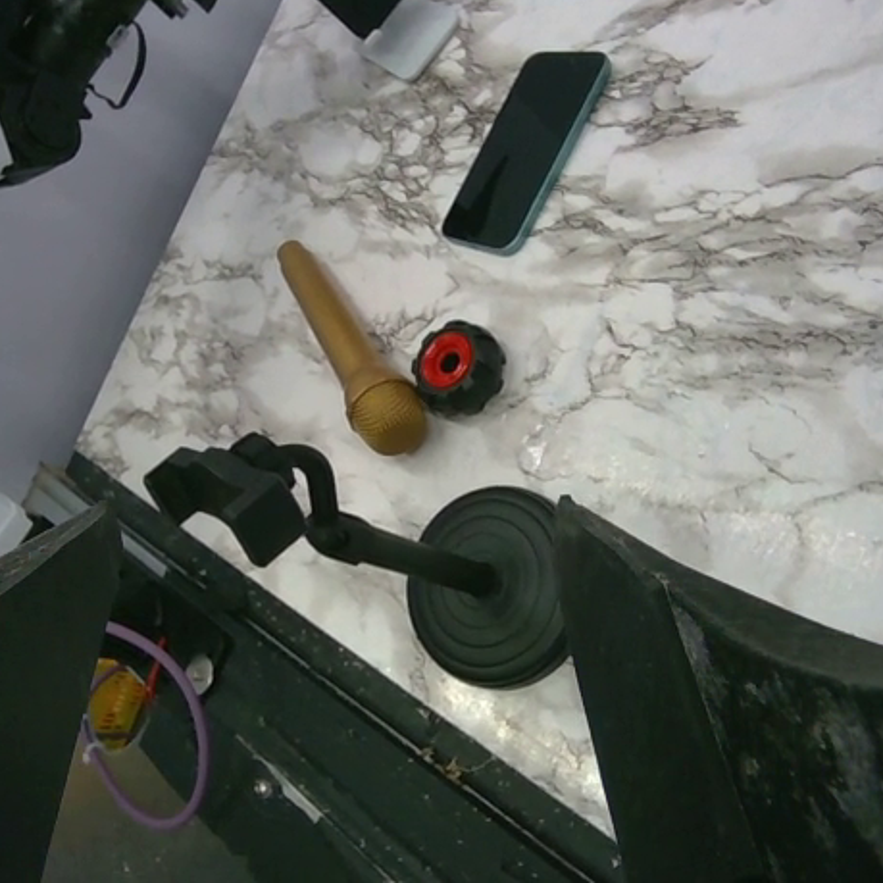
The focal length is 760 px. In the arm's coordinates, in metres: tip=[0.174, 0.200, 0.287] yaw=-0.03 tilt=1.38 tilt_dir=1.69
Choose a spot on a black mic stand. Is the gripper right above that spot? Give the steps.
Black mic stand: pixel (485, 587)
Where the gripper would land: (728, 670)
Offset right in the picture ≈ -0.110 m
Offset up in the picture ≈ 0.052 m
Picture right, in the arm's axes = (cos(yaw), sin(yaw)) = (cos(-0.03), sin(-0.03)) = (1.000, -0.030)
Picture up, in the arm's axes = (-sin(yaw), cos(yaw)) = (0.030, 1.000)
Move = offset right * picture right + offset up * picture up = -0.110 * (1.000, -0.030) + 0.052 * (0.030, 1.000) = (-0.108, 0.055) m
Goal = tip + move = (0.174, 0.200) + (-0.108, 0.055) = (0.066, 0.255) m
Length of the move = sqrt((-0.108)^2 + 0.055^2) = 0.121 m
Lined up (within 0.02 m)? 0.121 >= 0.02, so no
